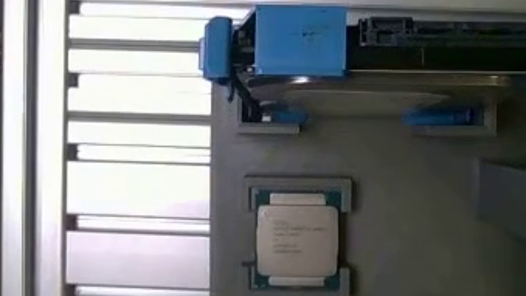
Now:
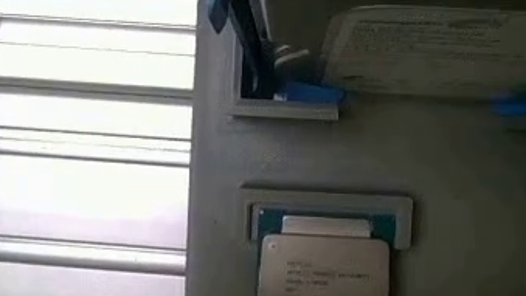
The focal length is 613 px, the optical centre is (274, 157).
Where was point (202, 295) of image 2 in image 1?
[221, 248]
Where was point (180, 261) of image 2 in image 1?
[206, 226]
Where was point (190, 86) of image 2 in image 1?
[208, 113]
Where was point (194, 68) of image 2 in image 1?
[211, 102]
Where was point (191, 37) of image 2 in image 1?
[208, 82]
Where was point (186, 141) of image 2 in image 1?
[207, 149]
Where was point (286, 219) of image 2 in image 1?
[272, 195]
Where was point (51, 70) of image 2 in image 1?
[118, 106]
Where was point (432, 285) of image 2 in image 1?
[368, 235]
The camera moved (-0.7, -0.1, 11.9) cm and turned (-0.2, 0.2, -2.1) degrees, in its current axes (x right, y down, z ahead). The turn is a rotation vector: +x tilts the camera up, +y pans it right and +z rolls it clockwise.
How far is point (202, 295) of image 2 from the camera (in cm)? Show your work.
In image 1: (221, 248)
Lens distortion: small
Without the rotation = (221, 248) rotated by (0.2, -0.2, 2.1) degrees = (216, 244)
Shift in y = 244 − 295 = -51 px
Pixels from centre = 244 − 157 = 87 px
Depth = (focal length × move down − pixels from centre × move ahead) ÷ shift = (613 × (-0.1) − 87 × 11.9) ÷ (-51) = (-61.3 − 1035.3) ÷ (-51) = -1096.6 ÷ (-51) = 21.5 cm
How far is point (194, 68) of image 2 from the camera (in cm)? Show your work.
In image 1: (211, 102)
Lens distortion: small
Without the rotation = (211, 102) rotated by (0.2, -0.2, 2.1) degrees = (211, 98)
Shift in y = 98 − 68 = 30 px
Pixels from centre = 98 − 157 = -59 px
Depth = (focal length × move down − pixels from centre × move ahead) ÷ shift = (613 × (-0.1) − (-59) × 11.9) ÷ 30 = (-61.3 − (-702.1)) ÷ 30 = 640.8 ÷ 30 = 21.4 cm
